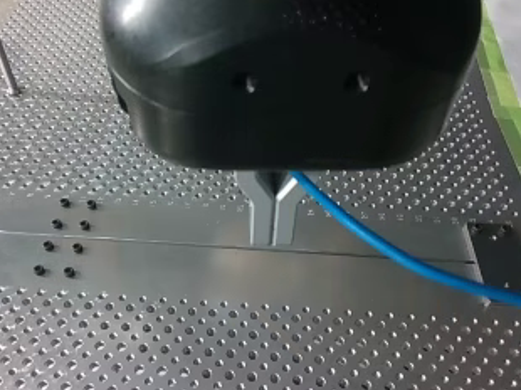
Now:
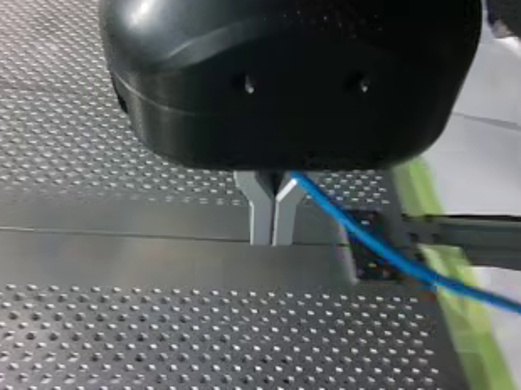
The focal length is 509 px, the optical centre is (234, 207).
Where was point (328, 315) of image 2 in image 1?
[456, 338]
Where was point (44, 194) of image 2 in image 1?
[153, 205]
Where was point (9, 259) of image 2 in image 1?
[120, 270]
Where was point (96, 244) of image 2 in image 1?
[204, 256]
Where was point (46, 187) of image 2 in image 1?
[155, 199]
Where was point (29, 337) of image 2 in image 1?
[141, 349]
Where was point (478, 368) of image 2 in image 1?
out of view
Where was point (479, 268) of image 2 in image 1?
out of view
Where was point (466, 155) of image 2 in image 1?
out of view
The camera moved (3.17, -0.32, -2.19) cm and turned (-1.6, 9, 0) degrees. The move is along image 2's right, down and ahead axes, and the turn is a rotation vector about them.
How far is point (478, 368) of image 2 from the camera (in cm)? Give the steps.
Match in image 1: out of view, so can't triangulate
Depth by eye ≈ 51.9 cm
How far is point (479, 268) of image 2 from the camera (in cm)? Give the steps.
Match in image 1: out of view, so can't triangulate
Depth by eye ≈ 59.1 cm
